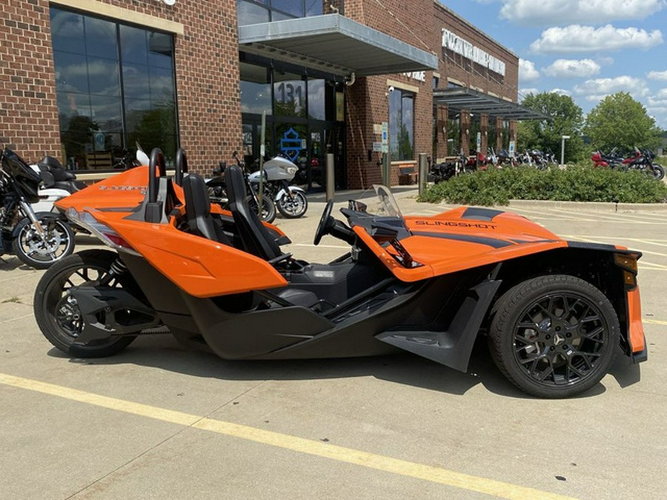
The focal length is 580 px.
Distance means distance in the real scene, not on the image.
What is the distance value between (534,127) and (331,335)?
62471mm

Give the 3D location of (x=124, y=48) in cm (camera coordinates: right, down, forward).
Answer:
(-376, -362, 1048)

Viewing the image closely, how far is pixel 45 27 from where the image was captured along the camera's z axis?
8.95 meters

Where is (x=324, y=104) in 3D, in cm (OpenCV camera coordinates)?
(-28, -437, 1753)

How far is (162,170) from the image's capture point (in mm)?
4055

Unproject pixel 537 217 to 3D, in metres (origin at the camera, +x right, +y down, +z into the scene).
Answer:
(3.96, -0.63, 11.32)

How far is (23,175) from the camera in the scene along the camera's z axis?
22.7 ft

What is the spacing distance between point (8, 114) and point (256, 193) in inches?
160

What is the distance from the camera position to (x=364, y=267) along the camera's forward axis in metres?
3.66

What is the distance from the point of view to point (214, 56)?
40.1 feet

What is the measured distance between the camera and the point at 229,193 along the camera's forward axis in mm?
3781

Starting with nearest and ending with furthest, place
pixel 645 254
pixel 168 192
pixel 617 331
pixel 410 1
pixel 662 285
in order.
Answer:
pixel 617 331, pixel 168 192, pixel 662 285, pixel 645 254, pixel 410 1

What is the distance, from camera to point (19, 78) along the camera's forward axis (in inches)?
342

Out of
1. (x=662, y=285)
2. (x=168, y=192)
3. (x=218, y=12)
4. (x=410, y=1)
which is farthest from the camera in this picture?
(x=410, y=1)

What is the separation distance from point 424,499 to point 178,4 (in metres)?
11.2

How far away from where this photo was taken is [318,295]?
3.67 metres

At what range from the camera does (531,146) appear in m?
59.7

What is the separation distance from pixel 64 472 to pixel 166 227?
1398mm

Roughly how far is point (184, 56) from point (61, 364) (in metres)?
9.00

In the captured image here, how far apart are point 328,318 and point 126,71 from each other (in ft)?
28.9

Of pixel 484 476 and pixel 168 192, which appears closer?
pixel 484 476

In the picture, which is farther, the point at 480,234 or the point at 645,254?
the point at 645,254

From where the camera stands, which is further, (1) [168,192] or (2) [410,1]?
(2) [410,1]
